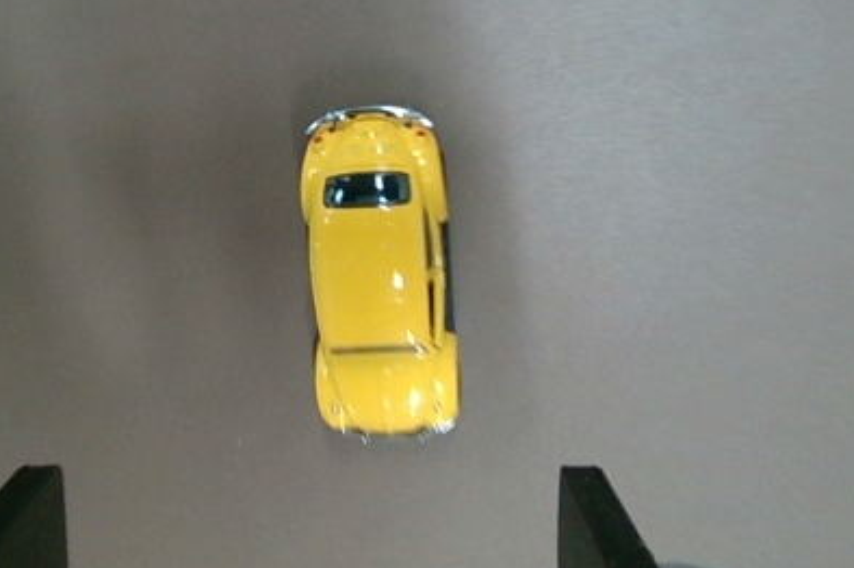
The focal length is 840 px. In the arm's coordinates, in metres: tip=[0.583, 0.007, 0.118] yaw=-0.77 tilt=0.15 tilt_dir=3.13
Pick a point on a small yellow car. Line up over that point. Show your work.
Small yellow car: pixel (386, 360)
Where the gripper would land: (364, 317)
Error right in the image ~ 0.007 m
Error up in the image ~ -0.014 m
Image right, in the arm's axes = (cos(yaw), sin(yaw)) = (cos(-0.77), sin(-0.77)) = (0.718, -0.696)
Image up, in the arm's axes = (-sin(yaw), cos(yaw)) = (0.696, 0.718)
Move = error right * image right + error up * image up = 0.007 * (0.718, -0.696) + (-0.014) * (0.696, 0.718) = (-0.005, -0.015) m
Goal = tip + move = (0.583, 0.007) + (-0.005, -0.015) = (0.578, -0.008) m
Distance to move = sqrt((-0.005)**2 + (-0.015)**2) = 0.016 m
Lined up before moving (within 0.02 m)? 0.016 < 0.02, so yes
